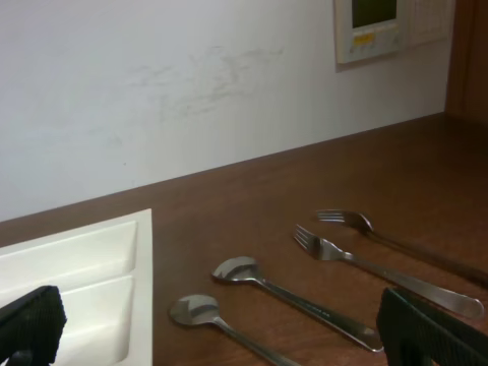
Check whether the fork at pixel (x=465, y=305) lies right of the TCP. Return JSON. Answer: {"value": true}
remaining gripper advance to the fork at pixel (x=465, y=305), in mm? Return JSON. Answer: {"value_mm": 137}
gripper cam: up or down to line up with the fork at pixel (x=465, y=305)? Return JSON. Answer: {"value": "down"}
